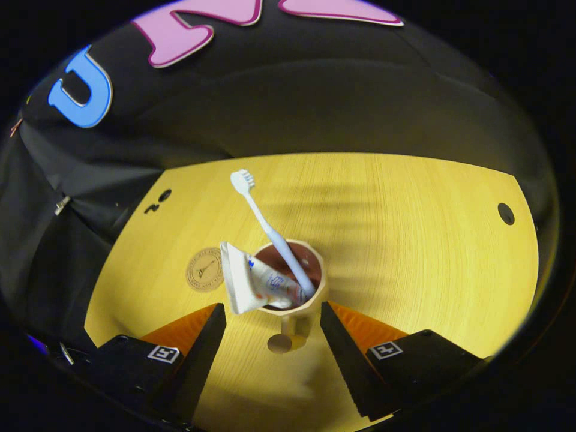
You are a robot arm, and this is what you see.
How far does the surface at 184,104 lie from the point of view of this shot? ~10.2 inches
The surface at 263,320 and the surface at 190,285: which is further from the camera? The surface at 190,285
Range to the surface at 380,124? ~10.2 inches
